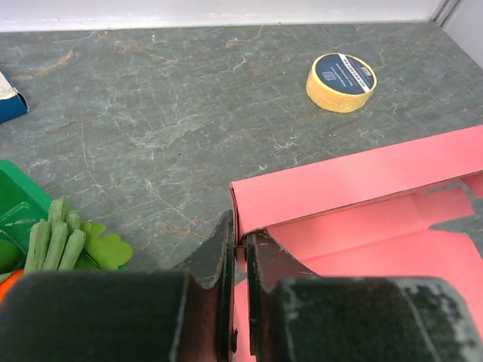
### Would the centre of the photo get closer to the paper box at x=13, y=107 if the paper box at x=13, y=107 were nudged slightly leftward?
No

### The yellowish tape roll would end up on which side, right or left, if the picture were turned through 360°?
Right

